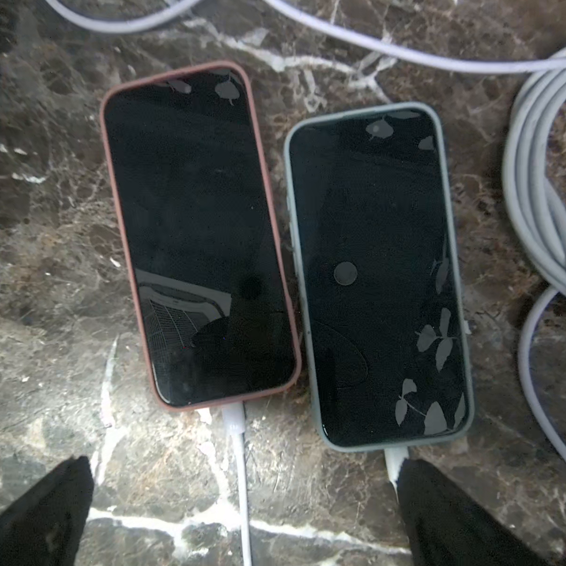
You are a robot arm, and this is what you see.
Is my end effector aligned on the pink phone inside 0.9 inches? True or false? false
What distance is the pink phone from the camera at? Somewhere near 6.0 inches.
